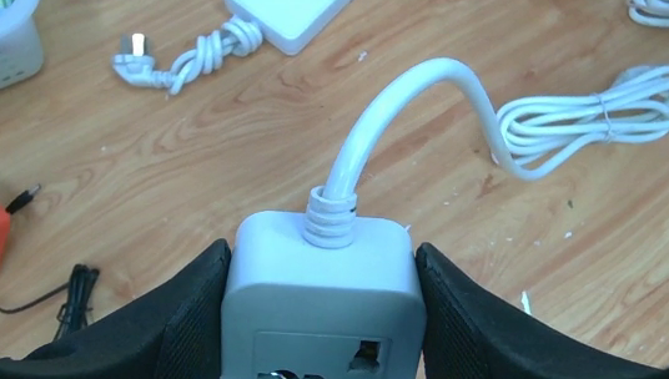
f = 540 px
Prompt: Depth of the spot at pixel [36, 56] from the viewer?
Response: 40.9 cm.

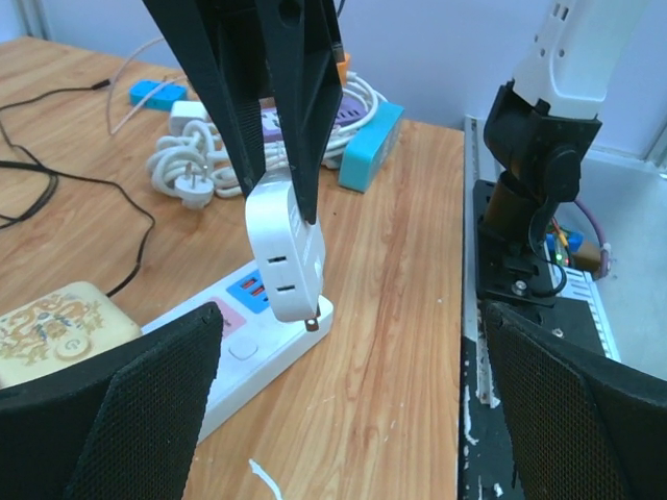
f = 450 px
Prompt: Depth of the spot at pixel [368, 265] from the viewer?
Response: 41.0 cm.

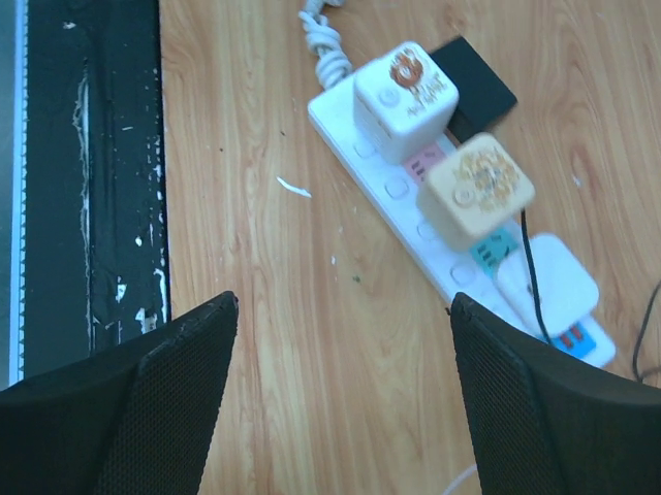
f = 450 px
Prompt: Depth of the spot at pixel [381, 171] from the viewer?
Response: 35.0 cm.

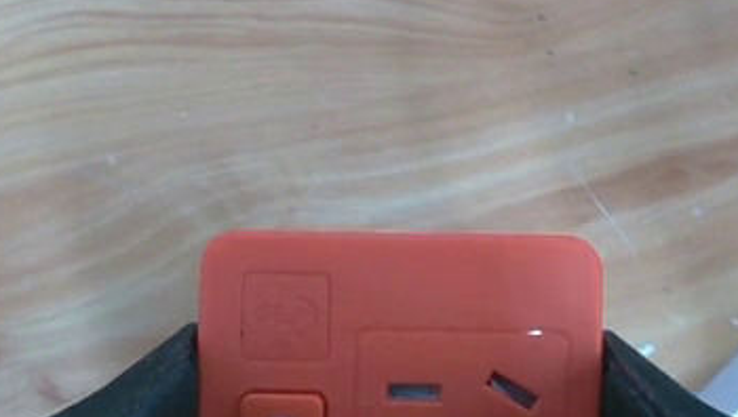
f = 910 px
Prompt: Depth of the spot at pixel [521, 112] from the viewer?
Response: 30.7 cm.

